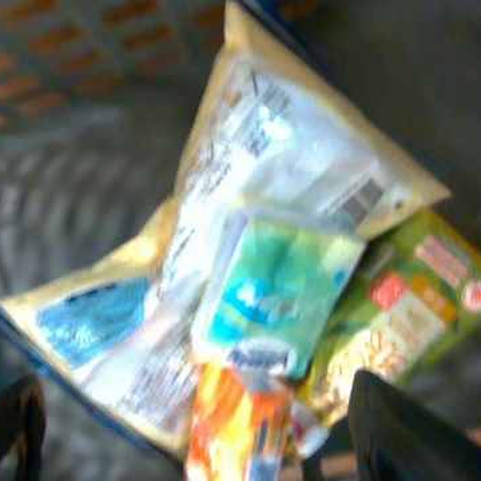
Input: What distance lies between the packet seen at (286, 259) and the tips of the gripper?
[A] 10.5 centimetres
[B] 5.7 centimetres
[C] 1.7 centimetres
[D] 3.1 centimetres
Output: A
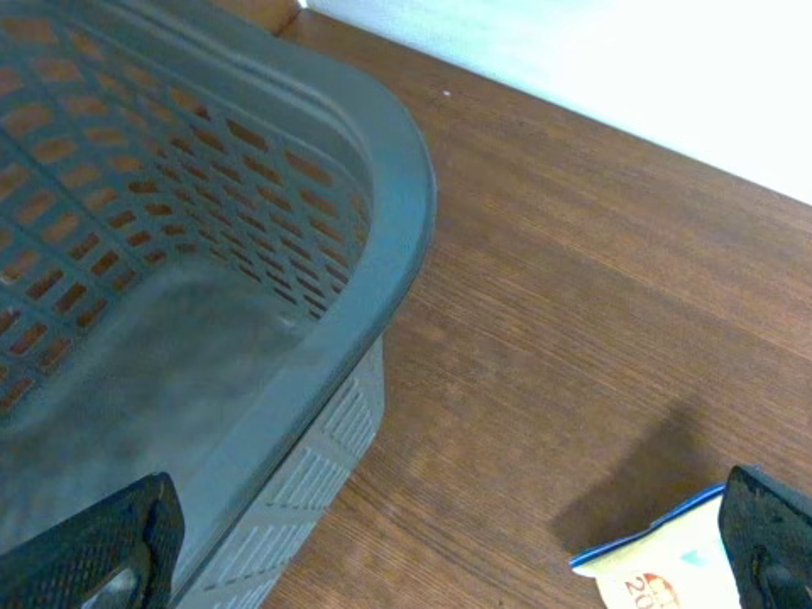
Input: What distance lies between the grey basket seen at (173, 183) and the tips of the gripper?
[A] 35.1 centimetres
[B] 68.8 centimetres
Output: A
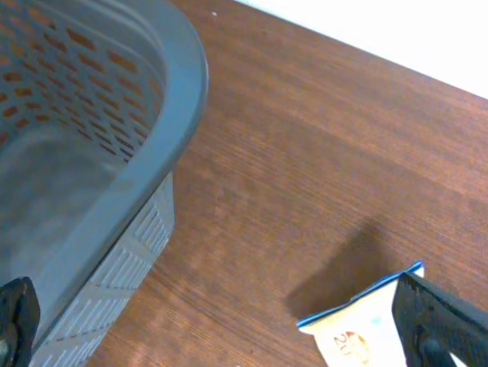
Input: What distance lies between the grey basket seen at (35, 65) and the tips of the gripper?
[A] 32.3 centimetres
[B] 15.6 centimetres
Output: A
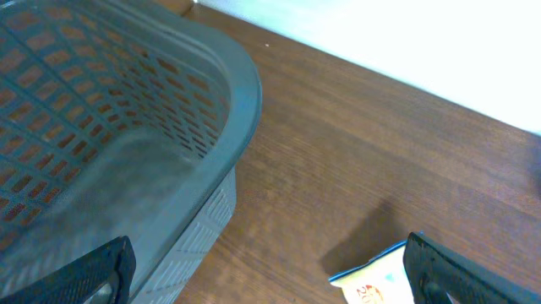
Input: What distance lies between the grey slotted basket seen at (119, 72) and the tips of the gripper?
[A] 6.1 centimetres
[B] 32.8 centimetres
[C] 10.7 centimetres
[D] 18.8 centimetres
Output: B
